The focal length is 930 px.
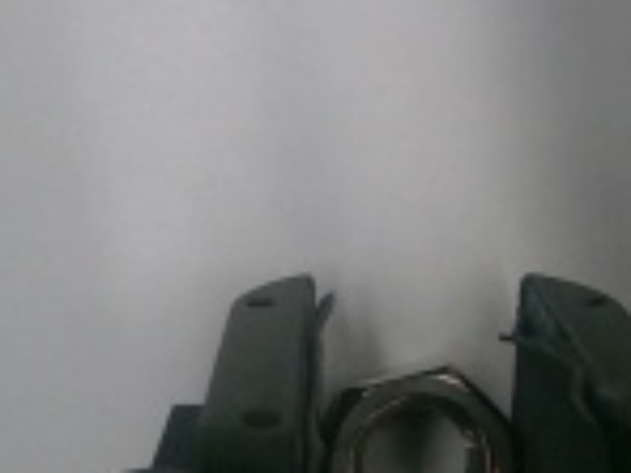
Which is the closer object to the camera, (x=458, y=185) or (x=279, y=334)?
(x=279, y=334)

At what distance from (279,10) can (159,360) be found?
4.5 centimetres

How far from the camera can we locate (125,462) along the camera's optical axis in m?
0.11

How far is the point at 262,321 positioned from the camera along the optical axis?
86 mm

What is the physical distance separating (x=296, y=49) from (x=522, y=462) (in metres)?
0.06

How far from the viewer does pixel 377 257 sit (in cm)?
11.3

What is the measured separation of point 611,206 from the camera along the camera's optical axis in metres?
0.11

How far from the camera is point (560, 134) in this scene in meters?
0.11

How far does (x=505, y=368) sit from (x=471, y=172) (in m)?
0.02

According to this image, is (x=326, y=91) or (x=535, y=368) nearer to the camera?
(x=535, y=368)

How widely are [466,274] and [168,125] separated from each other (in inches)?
1.60

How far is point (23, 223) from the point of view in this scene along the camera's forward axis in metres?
0.11

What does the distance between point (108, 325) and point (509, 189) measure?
0.168 feet

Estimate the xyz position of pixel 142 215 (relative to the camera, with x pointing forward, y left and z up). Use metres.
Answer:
(0.114, 0.021, 0.002)

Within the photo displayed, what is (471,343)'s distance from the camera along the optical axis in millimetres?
111

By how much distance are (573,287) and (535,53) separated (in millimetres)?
33

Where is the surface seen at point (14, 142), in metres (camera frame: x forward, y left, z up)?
(0.115, 0.037, 0.011)

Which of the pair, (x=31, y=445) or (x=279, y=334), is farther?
(x=31, y=445)

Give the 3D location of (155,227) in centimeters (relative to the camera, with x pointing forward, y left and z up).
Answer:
(11.3, 1.9, 0.1)

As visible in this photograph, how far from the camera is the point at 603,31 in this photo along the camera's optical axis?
11.5 cm

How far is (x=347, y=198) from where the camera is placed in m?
0.11
